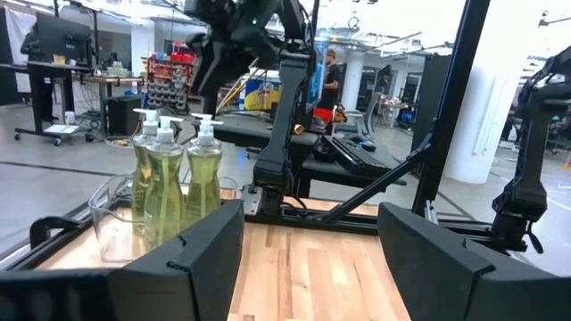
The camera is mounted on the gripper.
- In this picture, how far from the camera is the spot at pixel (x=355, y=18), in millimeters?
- Roughly 4661 millimeters from the viewpoint.
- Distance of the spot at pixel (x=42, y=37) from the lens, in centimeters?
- It's about 372.2 centimeters away.
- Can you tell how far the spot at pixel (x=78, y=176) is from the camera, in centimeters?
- It's 293.8 centimeters away.
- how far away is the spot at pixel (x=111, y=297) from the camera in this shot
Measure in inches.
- About 1.5 inches.
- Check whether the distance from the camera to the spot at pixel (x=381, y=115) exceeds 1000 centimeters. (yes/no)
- No.
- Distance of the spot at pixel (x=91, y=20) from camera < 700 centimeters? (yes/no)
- Yes.
